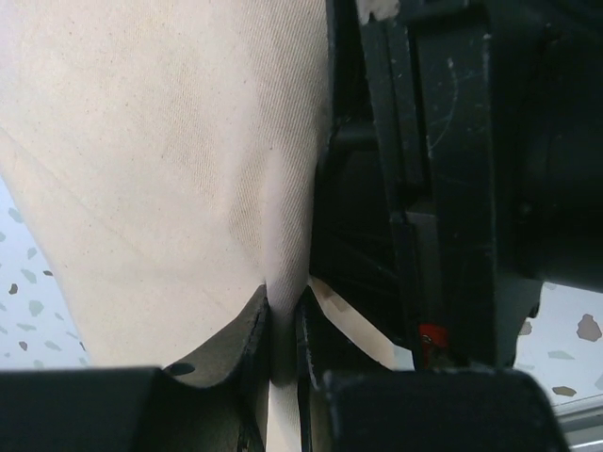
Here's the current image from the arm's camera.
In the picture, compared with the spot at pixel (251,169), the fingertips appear lower.
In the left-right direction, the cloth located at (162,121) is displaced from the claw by 2.3 in left.
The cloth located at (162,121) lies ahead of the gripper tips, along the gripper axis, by 2.8 in.
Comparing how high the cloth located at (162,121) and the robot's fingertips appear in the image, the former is higher.
